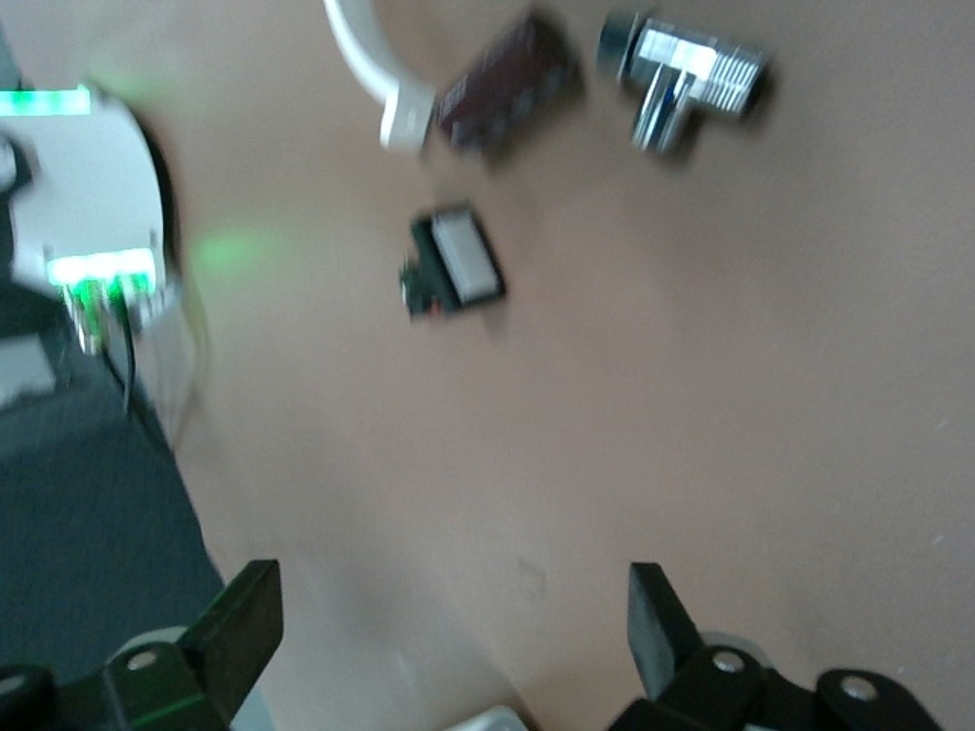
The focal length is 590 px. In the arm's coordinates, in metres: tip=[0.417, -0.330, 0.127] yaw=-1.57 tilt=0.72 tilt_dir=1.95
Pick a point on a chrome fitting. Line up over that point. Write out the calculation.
Chrome fitting: at (681, 79)
Spot straight below the gripper: (661, 429)
Offset right in the picture ≈ 0.005 m
Offset up in the picture ≈ 0.140 m
Picture right, in the arm's axes = (cos(yaw), sin(yaw)) = (cos(-1.57), sin(-1.57)) = (0.001, -1.000)
Picture up, in the arm's axes = (-sin(yaw), cos(yaw)) = (1.000, 0.001)
Move = offset right * picture right + offset up * picture up = 0.005 * (0.001, -1.000) + 0.140 * (1.000, 0.001) = (0.140, -0.005) m
Target = tip + move = (0.417, -0.330) + (0.140, -0.005) = (0.557, -0.335) m
Length of the move = sqrt(0.140^2 + (-0.005)^2) = 0.140 m
Lined up before moving (within 0.02 m)? 0.140 >= 0.02, so no
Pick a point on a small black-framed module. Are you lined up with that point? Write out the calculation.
Small black-framed module: at (454, 264)
Spot straight below the gripper: (661, 429)
Offset right in the picture ≈ -0.098 m
Offset up in the picture ≈ 0.069 m
Picture right, in the arm's axes = (cos(yaw), sin(yaw)) = (cos(-1.57), sin(-1.57)) = (0.001, -1.000)
Picture up, in the arm's axes = (-sin(yaw), cos(yaw)) = (1.000, 0.001)
Move = offset right * picture right + offset up * picture up = -0.098 * (0.001, -1.000) + 0.069 * (1.000, 0.001) = (0.069, 0.098) m
Target = tip + move = (0.417, -0.330) + (0.069, 0.098) = (0.486, -0.232) m
Length of the move = sqrt(0.069^2 + 0.098^2) = 0.120 m
Lined up (within 0.02 m)? 0.120 >= 0.02, so no
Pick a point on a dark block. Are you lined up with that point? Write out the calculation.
Dark block: at (506, 86)
Spot straight below the gripper: (661, 429)
Offset right in the picture ≈ -0.066 m
Offset up in the picture ≈ 0.144 m
Picture right, in the arm's axes = (cos(yaw), sin(yaw)) = (cos(-1.57), sin(-1.57)) = (0.001, -1.000)
Picture up, in the arm's axes = (-sin(yaw), cos(yaw)) = (1.000, 0.001)
Move = offset right * picture right + offset up * picture up = -0.066 * (0.001, -1.000) + 0.144 * (1.000, 0.001) = (0.144, 0.066) m
Target = tip + move = (0.417, -0.330) + (0.144, 0.066) = (0.561, -0.264) m
Length of the move = sqrt(0.144^2 + 0.066^2) = 0.158 m
Lined up (within 0.02 m)? 0.158 >= 0.02, so no
